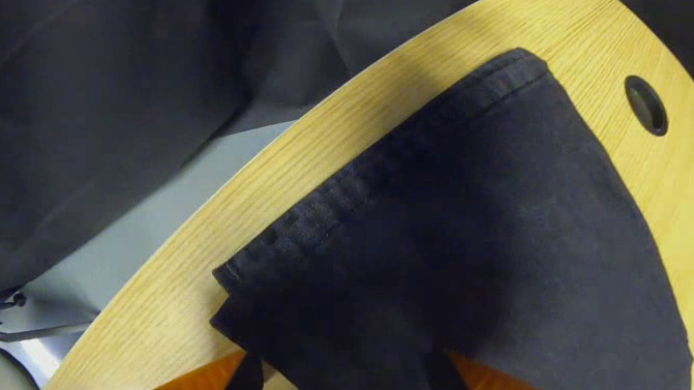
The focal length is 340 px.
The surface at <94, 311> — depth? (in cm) 83.0 centimeters
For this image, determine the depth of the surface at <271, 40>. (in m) 0.503 meters
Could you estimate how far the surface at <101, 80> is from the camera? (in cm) 32.5 centimeters
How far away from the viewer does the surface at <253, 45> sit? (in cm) 49.1 centimeters
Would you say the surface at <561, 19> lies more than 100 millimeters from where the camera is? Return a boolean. true
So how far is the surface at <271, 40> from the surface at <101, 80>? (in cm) 29.0 centimeters
